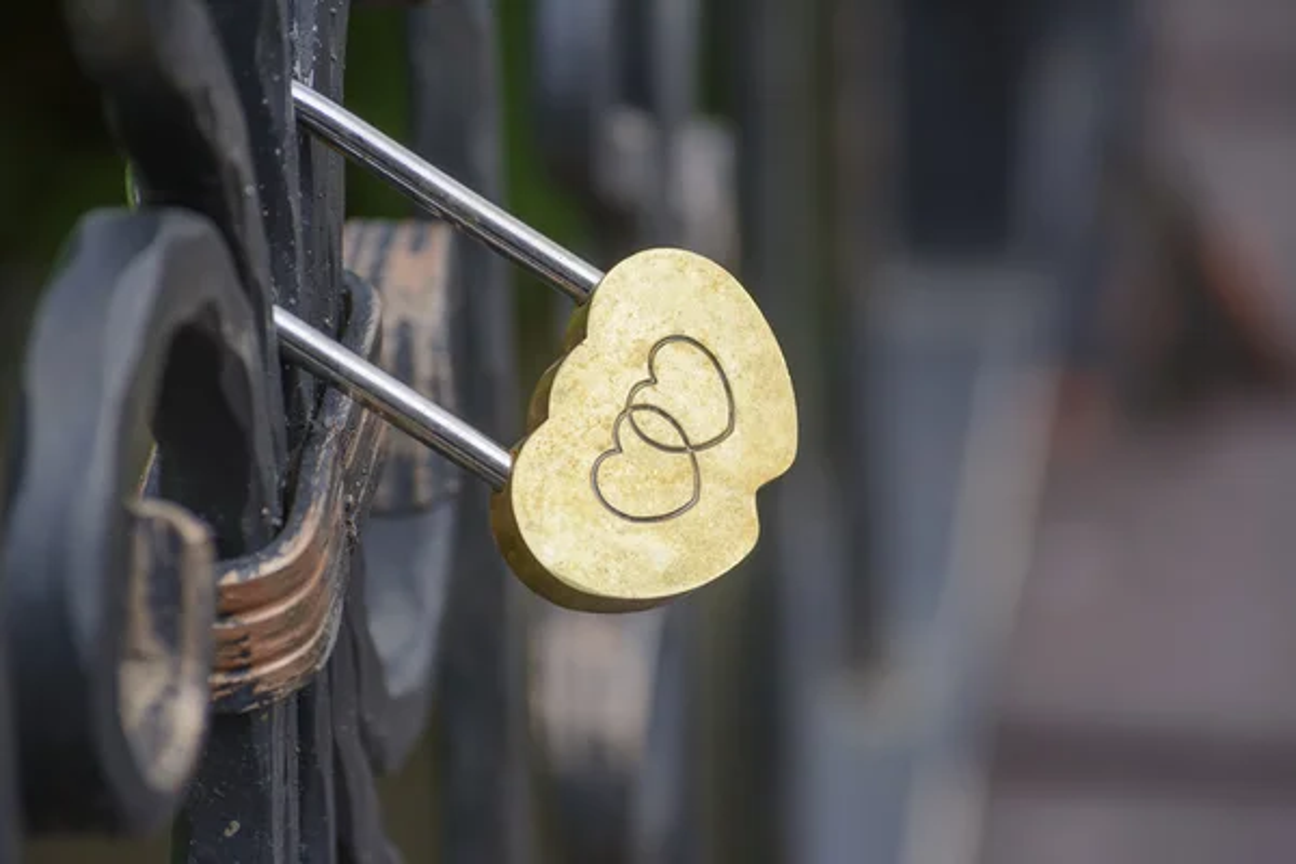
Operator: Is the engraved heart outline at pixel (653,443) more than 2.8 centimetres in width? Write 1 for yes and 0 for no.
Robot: 0
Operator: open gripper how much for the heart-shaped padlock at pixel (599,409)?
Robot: 4.6 centimetres
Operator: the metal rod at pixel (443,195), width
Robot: 0.5 centimetres
